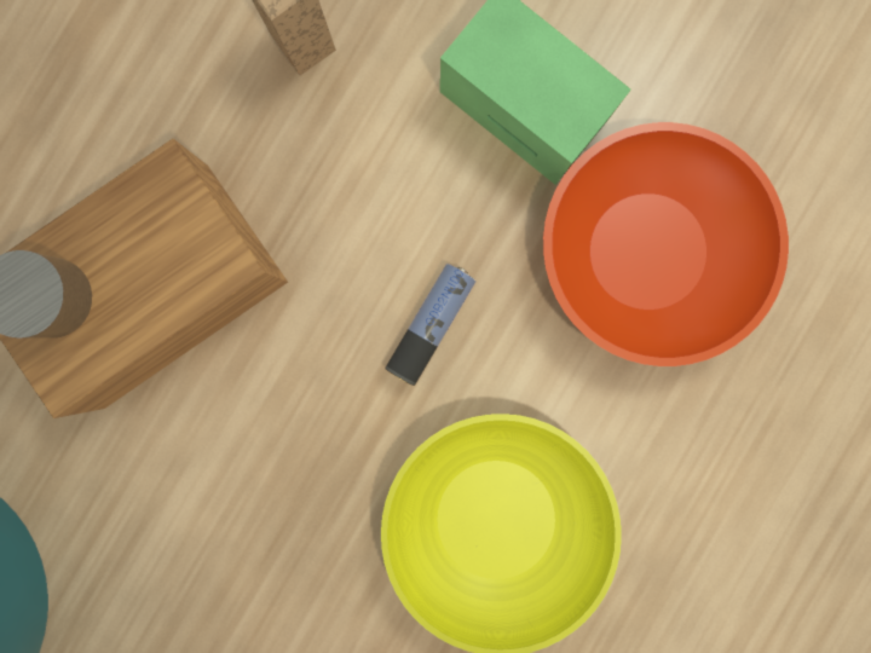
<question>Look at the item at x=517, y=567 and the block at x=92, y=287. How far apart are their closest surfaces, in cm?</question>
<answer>8.5</answer>
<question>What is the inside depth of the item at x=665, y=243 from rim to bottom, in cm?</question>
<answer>2.3</answer>
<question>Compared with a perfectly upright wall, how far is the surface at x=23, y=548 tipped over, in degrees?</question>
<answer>5</answer>
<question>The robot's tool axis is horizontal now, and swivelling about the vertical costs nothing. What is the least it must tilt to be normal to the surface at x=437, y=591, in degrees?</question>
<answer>47</answer>
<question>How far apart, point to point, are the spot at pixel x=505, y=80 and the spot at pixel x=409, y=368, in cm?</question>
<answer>11.5</answer>
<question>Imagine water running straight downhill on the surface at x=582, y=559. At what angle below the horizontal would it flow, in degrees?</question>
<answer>43</answer>
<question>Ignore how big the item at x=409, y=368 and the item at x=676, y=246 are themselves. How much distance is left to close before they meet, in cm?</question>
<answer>3.0</answer>
